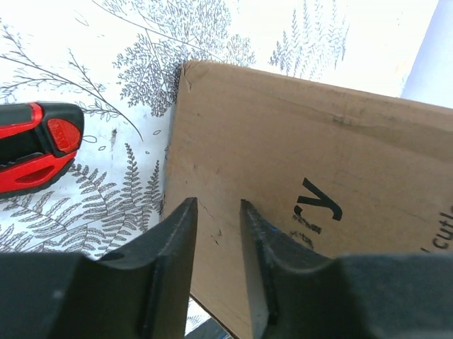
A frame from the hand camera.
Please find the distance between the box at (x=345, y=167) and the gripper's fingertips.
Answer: 6.7 centimeters
